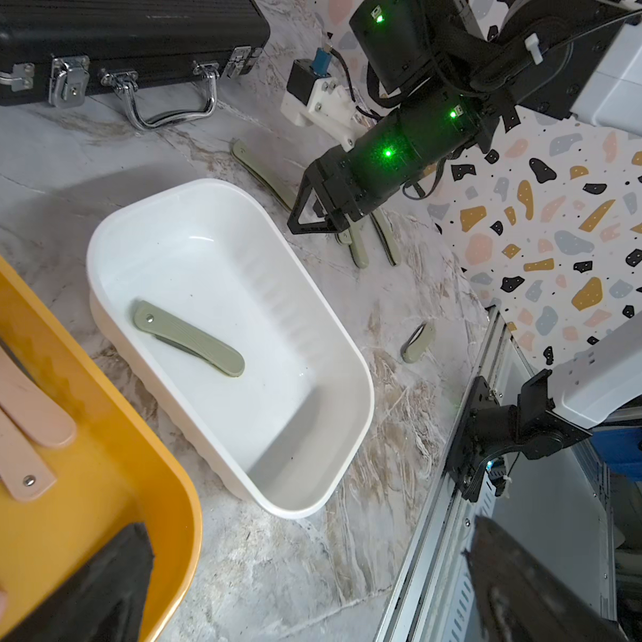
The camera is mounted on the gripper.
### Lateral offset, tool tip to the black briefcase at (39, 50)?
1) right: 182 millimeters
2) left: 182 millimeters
2

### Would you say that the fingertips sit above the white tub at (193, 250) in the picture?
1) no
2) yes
1

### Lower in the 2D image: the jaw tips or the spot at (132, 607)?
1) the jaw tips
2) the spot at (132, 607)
2

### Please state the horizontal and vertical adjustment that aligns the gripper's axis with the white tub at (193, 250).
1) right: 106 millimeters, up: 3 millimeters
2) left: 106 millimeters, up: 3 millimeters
2

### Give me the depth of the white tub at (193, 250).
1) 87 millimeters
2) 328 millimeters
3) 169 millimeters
2

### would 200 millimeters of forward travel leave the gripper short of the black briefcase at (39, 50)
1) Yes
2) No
1

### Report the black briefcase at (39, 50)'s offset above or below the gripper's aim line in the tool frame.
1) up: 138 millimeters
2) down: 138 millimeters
1

